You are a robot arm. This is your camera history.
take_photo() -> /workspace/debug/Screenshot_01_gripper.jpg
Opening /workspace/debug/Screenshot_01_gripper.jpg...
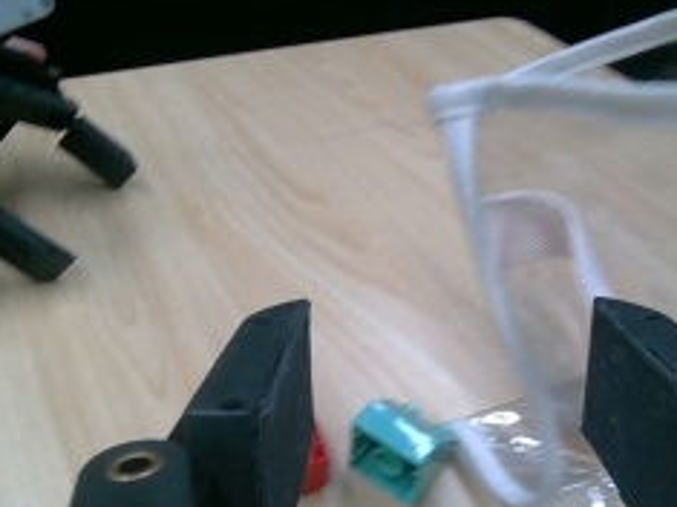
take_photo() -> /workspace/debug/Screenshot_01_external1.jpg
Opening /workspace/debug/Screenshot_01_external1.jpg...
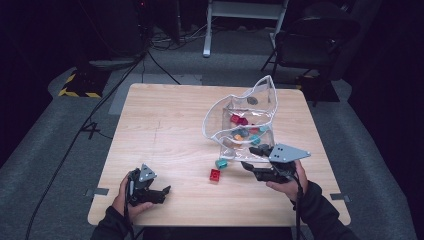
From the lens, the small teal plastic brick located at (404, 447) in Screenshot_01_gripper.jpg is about 22.5 cm away.
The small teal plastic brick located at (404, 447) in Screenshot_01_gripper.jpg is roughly 3.7 cm across.
